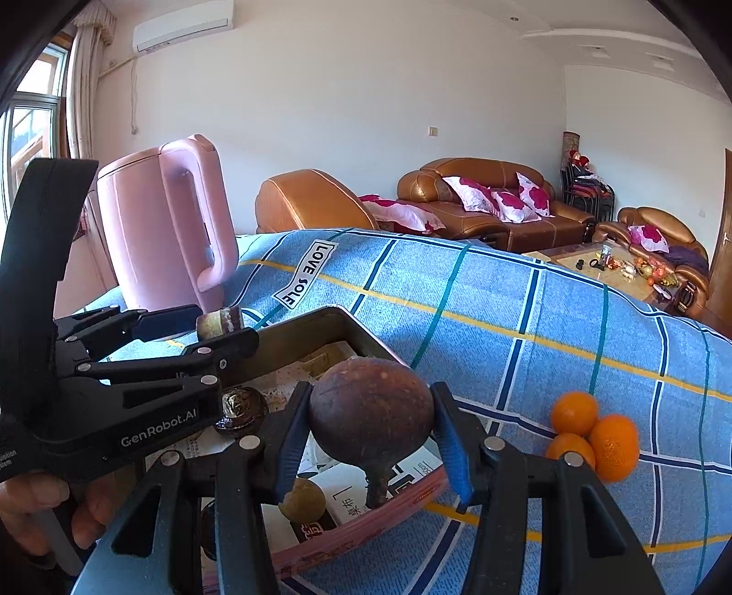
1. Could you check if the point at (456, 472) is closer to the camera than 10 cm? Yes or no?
yes
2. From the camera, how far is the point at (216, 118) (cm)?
The camera is 142.3 cm from the point at (216, 118).
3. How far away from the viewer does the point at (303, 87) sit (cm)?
The point at (303, 87) sits about 155.5 cm away.
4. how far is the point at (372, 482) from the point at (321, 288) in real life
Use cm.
Straight line: 22.6 cm.
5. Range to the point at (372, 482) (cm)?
It's 9.6 cm away.
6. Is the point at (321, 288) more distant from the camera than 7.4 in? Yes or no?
yes
